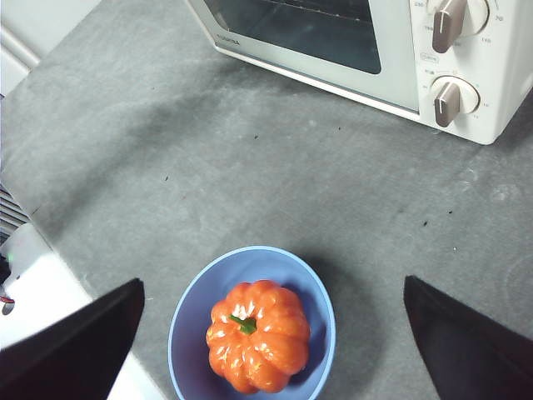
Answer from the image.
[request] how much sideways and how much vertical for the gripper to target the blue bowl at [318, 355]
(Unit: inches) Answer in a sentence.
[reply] To aim the arm at the blue bowl at [318, 355], jog it 1.4 inches to the right and 5.9 inches down.
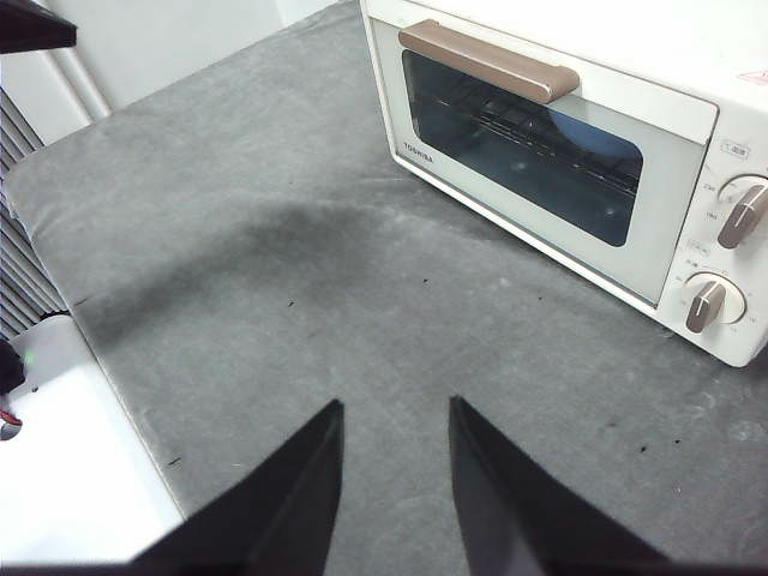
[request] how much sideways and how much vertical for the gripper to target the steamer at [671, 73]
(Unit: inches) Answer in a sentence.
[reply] To aim the arm at the steamer at [671, 73], jog it 5.5 inches to the right and 2.9 inches up.
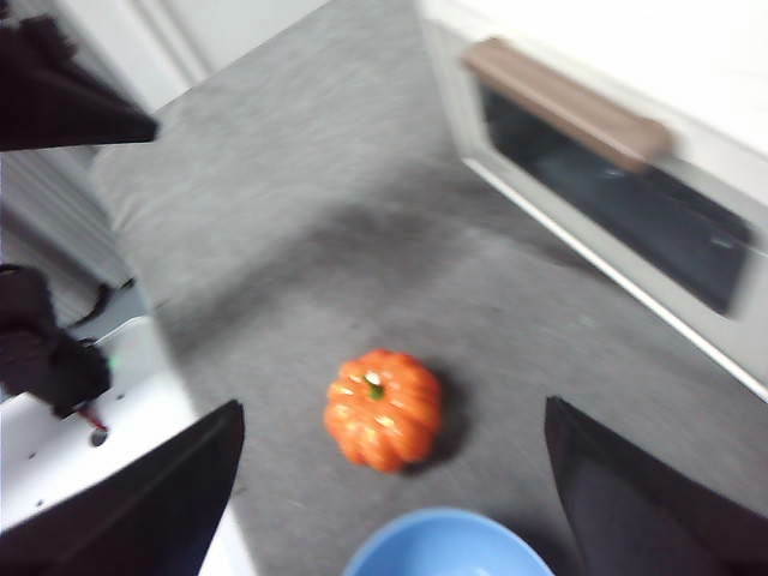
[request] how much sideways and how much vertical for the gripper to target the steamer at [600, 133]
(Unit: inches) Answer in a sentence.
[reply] To aim the arm at the steamer at [600, 133], jog it 3.8 inches to the right and 1.8 inches up.
